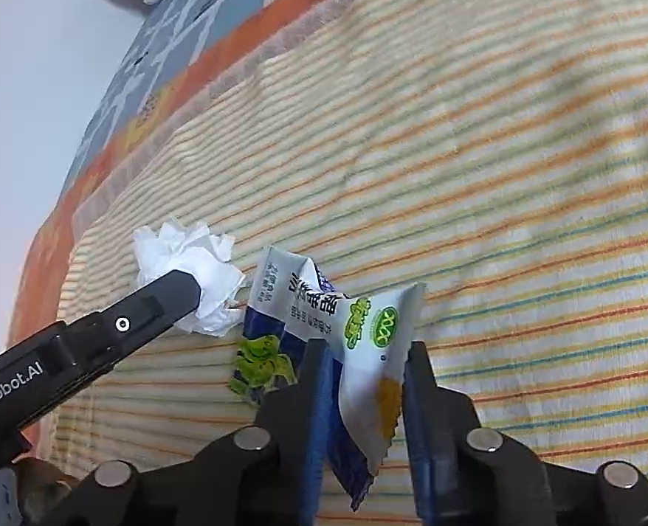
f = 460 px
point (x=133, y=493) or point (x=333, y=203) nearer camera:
point (x=133, y=493)
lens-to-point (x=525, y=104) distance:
145 mm
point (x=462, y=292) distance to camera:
139 mm
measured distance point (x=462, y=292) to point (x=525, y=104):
72 mm
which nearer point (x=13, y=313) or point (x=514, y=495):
point (x=514, y=495)
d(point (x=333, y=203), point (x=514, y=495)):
148 mm
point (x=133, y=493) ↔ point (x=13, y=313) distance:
953 mm
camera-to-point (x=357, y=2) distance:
237 mm
